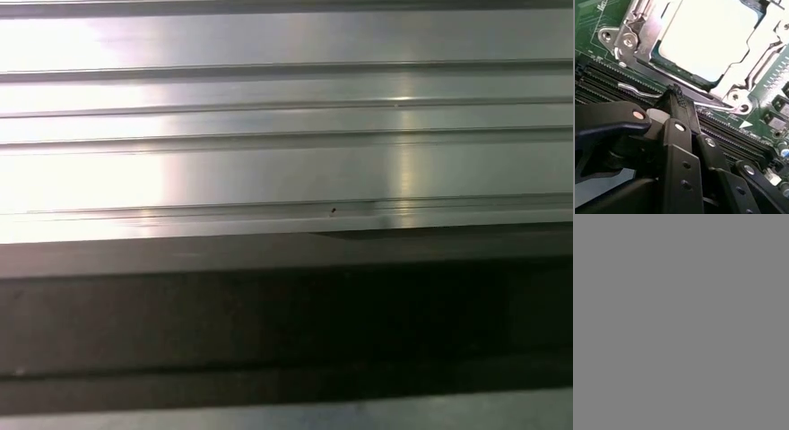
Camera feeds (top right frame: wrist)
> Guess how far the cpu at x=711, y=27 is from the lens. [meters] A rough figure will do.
Somewhere near 0.15 meters.
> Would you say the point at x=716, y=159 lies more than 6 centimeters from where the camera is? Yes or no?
yes
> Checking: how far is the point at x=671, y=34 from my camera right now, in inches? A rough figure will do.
6 inches from the camera.
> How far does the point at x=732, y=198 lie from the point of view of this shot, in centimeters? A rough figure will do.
About 9 centimeters from the camera.
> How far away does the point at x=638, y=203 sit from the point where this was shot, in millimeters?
Maybe 77 millimeters.
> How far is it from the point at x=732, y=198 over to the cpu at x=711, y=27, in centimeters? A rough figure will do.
About 9 centimeters, straight-line.
